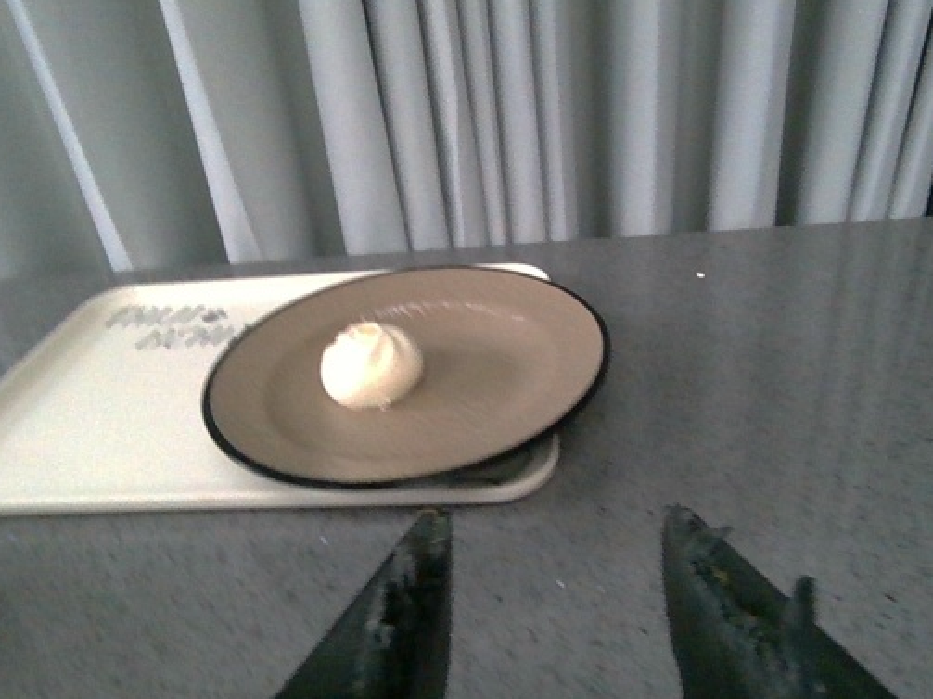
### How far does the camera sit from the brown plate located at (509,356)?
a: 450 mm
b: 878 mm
a

